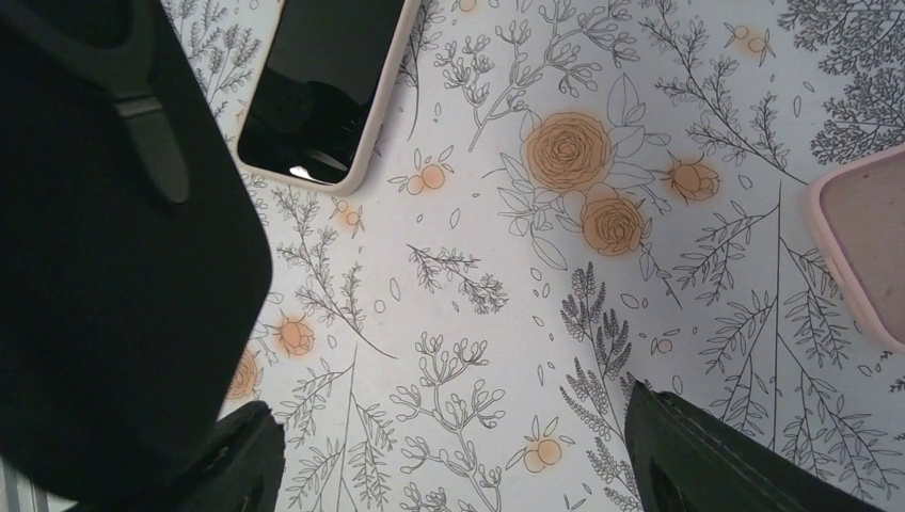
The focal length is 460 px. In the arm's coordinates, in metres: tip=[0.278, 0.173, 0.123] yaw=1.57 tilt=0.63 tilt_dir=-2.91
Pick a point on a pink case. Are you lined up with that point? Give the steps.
Pink case: pixel (856, 197)
Going straight down, the gripper lands at: (509, 376)
Gap right in the picture ≈ 0.141 m
Gap up in the picture ≈ 0.071 m
Picture right, in the arm's axes = (cos(yaw), sin(yaw)) = (cos(1.57), sin(1.57)) = (0.001, 1.000)
Picture up, in the arm's axes = (-sin(yaw), cos(yaw)) = (-1.000, 0.001)
Move = gap right * picture right + gap up * picture up = 0.141 * (0.001, 1.000) + 0.071 * (-1.000, 0.001) = (-0.071, 0.141) m
Goal = tip + move = (0.278, 0.173) + (-0.071, 0.141) = (0.207, 0.314) m
Distance to move = sqrt((-0.071)^2 + 0.141^2) = 0.158 m
Lined up (within 0.02 m)? 0.158 >= 0.02, so no
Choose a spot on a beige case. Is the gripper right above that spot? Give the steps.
Beige case: pixel (347, 186)
Going straight down, the gripper lands at: (509, 376)
Gap right in the picture ≈ -0.077 m
Gap up in the picture ≈ 0.092 m
Picture right, in the arm's axes = (cos(yaw), sin(yaw)) = (cos(1.57), sin(1.57)) = (0.001, 1.000)
Picture up, in the arm's axes = (-sin(yaw), cos(yaw)) = (-1.000, 0.001)
Move = gap right * picture right + gap up * picture up = -0.077 * (0.001, 1.000) + 0.092 * (-1.000, 0.001) = (-0.092, -0.077) m
Goal = tip + move = (0.278, 0.173) + (-0.092, -0.077) = (0.186, 0.096) m
Distance to move = sqrt((-0.092)^2 + (-0.077)^2) = 0.120 m
Lined up (within 0.02 m)? 0.120 >= 0.02, so no
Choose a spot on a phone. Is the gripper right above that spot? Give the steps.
Phone: pixel (312, 123)
Going straight down, the gripper lands at: (509, 376)
Gap right in the picture ≈ -0.096 m
Gap up in the picture ≈ 0.126 m
Picture right, in the arm's axes = (cos(yaw), sin(yaw)) = (cos(1.57), sin(1.57)) = (0.001, 1.000)
Picture up, in the arm's axes = (-sin(yaw), cos(yaw)) = (-1.000, 0.001)
Move = gap right * picture right + gap up * picture up = -0.096 * (0.001, 1.000) + 0.126 * (-1.000, 0.001) = (-0.126, -0.096) m
Goal = tip + move = (0.278, 0.173) + (-0.126, -0.096) = (0.152, 0.077) m
Distance to move = sqrt((-0.126)^2 + (-0.096)^2) = 0.158 m
Lined up (within 0.02 m)? 0.158 >= 0.02, so no
